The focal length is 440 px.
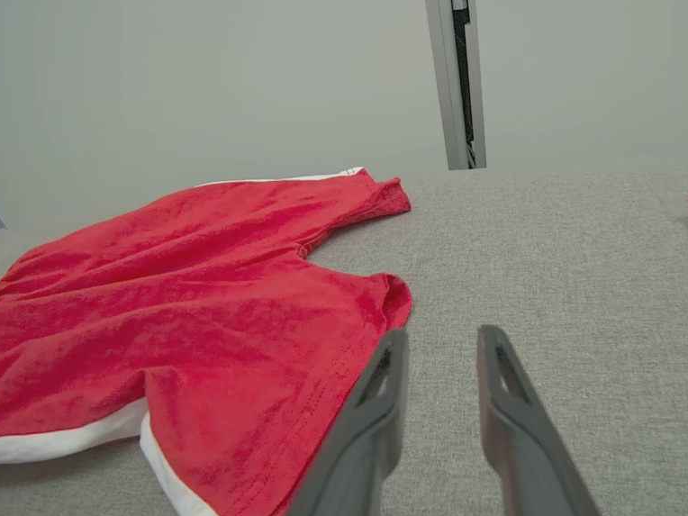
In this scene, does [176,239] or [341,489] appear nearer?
[341,489]

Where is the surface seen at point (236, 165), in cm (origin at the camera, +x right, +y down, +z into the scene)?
(-18.5, -16.4, 86.7)

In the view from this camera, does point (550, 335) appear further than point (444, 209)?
No

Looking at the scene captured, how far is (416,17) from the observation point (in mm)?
664

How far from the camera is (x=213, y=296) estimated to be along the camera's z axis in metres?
0.276

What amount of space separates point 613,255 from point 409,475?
18.4cm

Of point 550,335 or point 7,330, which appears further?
point 7,330

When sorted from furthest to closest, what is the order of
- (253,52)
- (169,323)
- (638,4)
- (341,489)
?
(253,52) → (638,4) → (169,323) → (341,489)

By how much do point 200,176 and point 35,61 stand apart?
305 mm

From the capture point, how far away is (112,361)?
0.821 ft

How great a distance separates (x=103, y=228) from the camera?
0.381 metres

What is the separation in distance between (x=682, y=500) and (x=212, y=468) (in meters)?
0.183

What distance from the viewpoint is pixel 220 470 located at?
0.622ft

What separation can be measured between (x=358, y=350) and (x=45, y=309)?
19.6cm

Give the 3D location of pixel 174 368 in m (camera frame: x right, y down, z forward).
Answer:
(-0.084, 0.056, 0.241)

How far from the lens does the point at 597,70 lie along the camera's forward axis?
0.612 m

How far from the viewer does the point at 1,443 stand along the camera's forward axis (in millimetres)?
220

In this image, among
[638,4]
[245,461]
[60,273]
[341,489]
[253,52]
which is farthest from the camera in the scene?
[253,52]

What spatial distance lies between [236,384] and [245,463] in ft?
0.152

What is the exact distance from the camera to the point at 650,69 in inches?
23.01

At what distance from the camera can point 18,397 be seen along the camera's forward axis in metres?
0.244

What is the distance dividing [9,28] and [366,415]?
1014mm

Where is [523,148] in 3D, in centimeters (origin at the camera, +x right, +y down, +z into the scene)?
(29.1, -18.3, 70.4)
